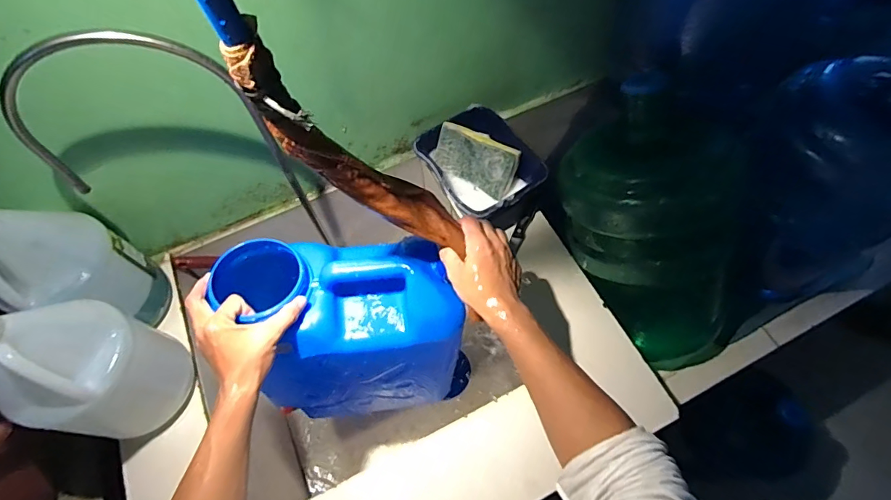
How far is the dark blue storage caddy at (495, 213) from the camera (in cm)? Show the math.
Edges: (432, 128), (519, 222)
Real size ~ 23.0 cm
Size in pixels = sqrt((519 - 432)**2 + (222 - 128)**2) = 128 px
Focal length ~ 450 px
Distance = focal length * real size / size in pixels = 450 * 23.0 / 128 = 80.9 cm
